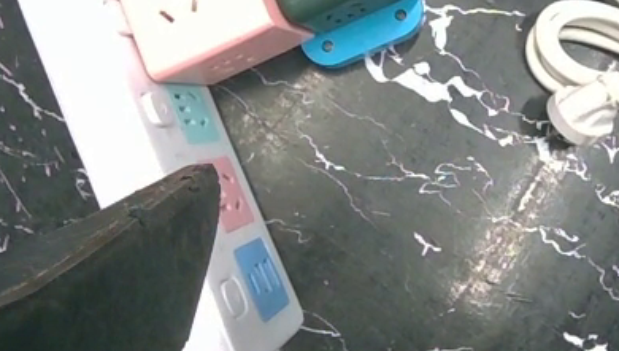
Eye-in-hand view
<question>How far away from the viewer does the surface at (173, 212) sit (cm)?</question>
<answer>around 13.2 cm</answer>
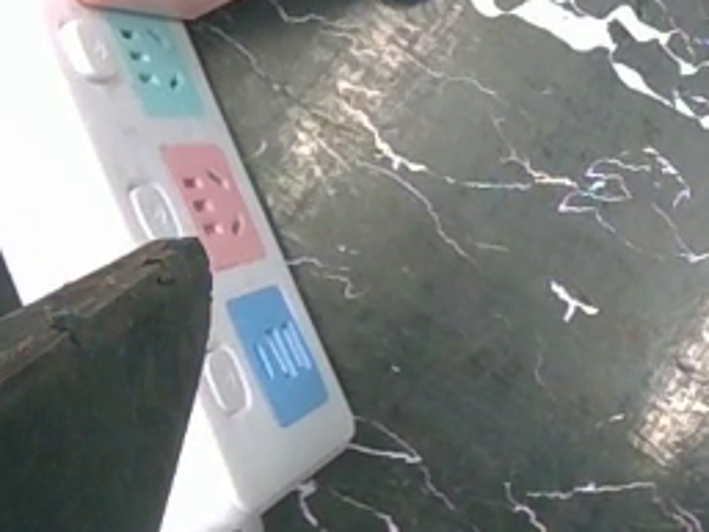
<question>How far away from the viewer does the surface at (434, 384) sit (cm)?</question>
<answer>around 35.2 cm</answer>
